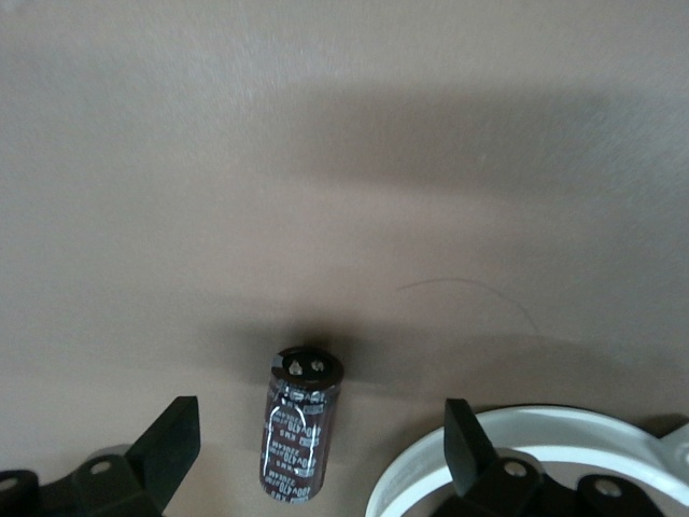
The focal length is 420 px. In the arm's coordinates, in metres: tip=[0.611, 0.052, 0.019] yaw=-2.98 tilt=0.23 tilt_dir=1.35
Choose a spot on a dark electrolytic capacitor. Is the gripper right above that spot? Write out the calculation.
Dark electrolytic capacitor: pixel (307, 374)
Spot straight below the gripper: (321, 420)
Offset right in the picture: about -0.006 m
Offset up in the picture: about 0.016 m
Picture right, in the arm's axes = (cos(yaw), sin(yaw)) = (cos(-2.98), sin(-2.98)) = (-0.987, -0.161)
Picture up, in the arm's axes = (-sin(yaw), cos(yaw)) = (0.161, -0.987)
Move = offset right * picture right + offset up * picture up = -0.006 * (-0.987, -0.161) + 0.016 * (0.161, -0.987) = (0.008, -0.015) m
New position = tip + move = (0.611, 0.052) + (0.008, -0.015) = (0.619, 0.037) m
Length of the move = sqrt(0.008^2 + (-0.015)^2) = 0.017 m
Lined up (within 0.02 m)? 0.017 < 0.02, so yes
